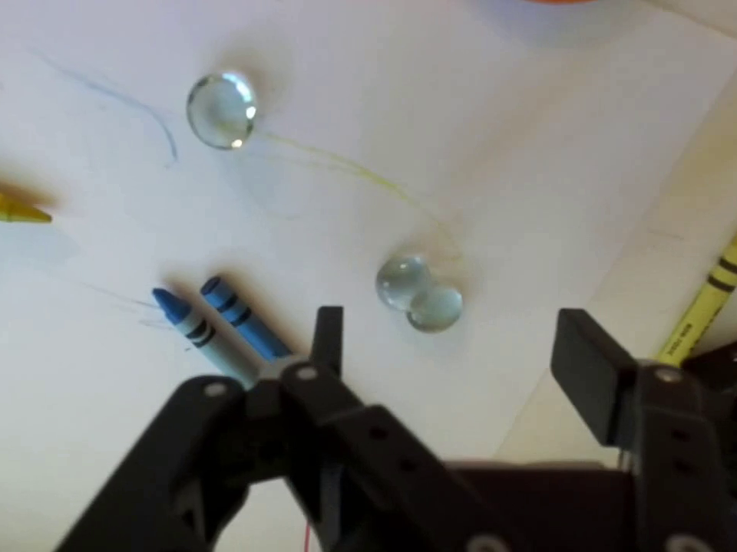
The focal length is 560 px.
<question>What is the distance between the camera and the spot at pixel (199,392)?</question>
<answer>11.0 cm</answer>
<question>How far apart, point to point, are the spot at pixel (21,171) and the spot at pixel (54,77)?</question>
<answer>3.0 cm</answer>
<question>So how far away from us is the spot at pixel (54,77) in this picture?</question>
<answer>14.5 cm</answer>
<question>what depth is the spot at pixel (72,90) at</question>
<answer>14.7 cm</answer>
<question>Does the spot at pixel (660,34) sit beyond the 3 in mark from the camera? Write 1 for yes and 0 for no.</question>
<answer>1</answer>
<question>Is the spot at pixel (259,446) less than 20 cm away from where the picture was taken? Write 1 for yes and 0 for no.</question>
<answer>1</answer>
